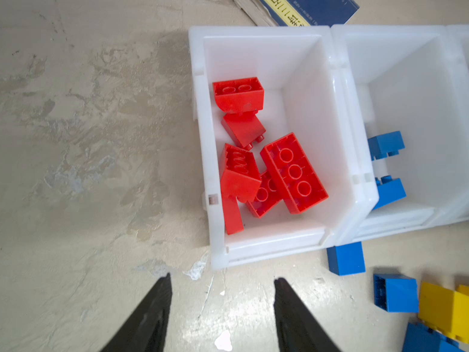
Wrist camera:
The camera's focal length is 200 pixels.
Query: I'm aiming for the blue brick at pixel (345, 256): left or right from here?
Result: right
Query: Camera view: the red lego at pixel (300, 188) left or right of the gripper?
Result: right
Query: Would a move to the left bring the gripper in line with the red oblong plastic brick at pixel (240, 179)? Write 1 for yes and 0 for no.
Result: 0
Query: vertical gripper-frame offset to the red oblong plastic brick at pixel (240, 179)? I need it in millimetres.
Result: up 14 mm
